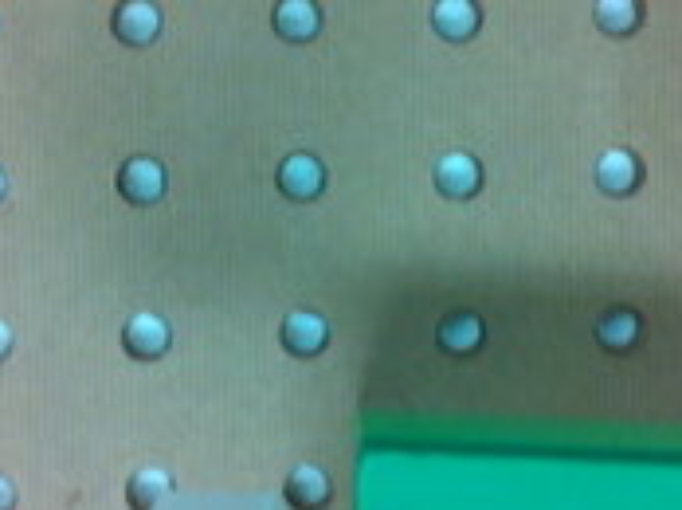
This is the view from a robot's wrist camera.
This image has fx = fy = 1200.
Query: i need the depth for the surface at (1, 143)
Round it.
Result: 19 centimetres
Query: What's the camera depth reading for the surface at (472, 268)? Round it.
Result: 19 centimetres
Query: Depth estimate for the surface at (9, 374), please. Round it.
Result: 19 centimetres
